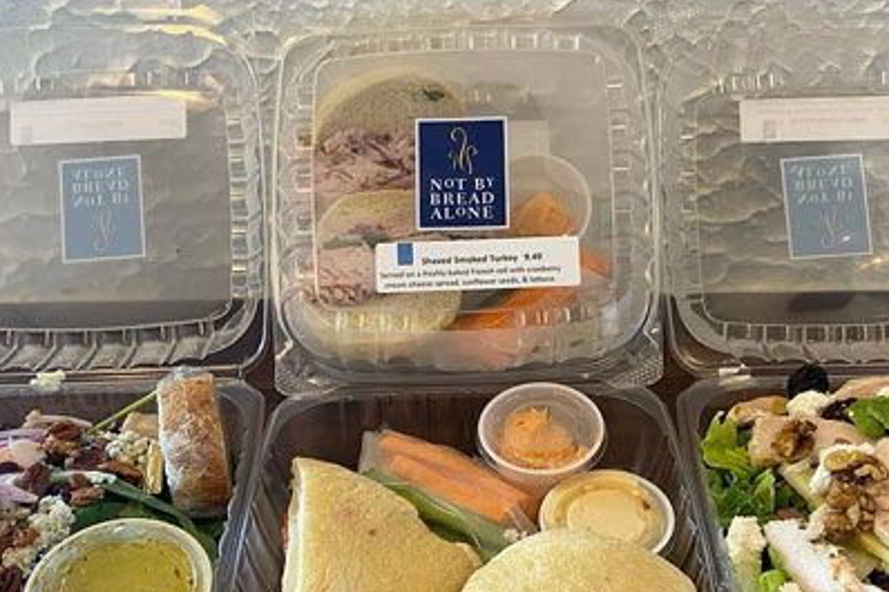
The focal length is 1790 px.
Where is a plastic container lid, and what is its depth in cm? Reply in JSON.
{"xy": [465, 206], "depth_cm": 87.0}
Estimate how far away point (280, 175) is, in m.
0.882
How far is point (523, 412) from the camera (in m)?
0.876
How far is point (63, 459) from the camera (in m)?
0.851
